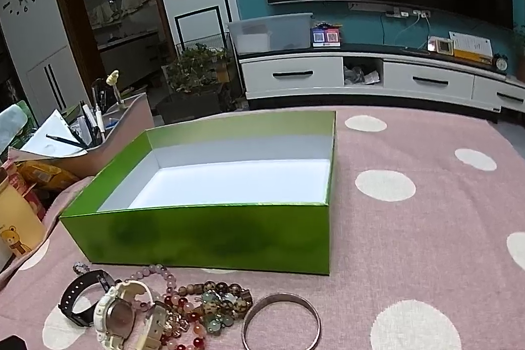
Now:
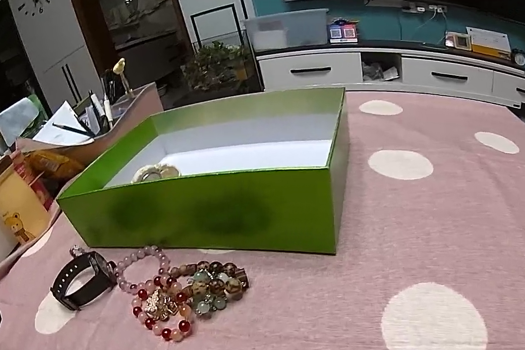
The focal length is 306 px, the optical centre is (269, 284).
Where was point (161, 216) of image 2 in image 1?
[169, 239]
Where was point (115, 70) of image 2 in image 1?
[108, 81]
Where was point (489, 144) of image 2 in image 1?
[468, 162]
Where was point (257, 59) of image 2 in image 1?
[239, 62]
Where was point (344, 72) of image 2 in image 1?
[325, 76]
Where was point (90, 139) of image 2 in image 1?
[83, 151]
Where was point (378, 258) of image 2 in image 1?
[366, 278]
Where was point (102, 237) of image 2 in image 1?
[104, 254]
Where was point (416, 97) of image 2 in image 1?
[399, 112]
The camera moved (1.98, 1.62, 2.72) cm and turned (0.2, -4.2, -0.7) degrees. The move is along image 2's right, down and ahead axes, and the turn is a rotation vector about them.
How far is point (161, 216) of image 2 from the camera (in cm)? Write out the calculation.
Match in image 1: (169, 239)
Lens distortion: too large to triangulate
Depth by eye ≈ 23.7 cm
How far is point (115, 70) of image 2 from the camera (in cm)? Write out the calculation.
Match in image 1: (108, 81)
Lens distortion: too large to triangulate
Depth by eye ≈ 36.1 cm
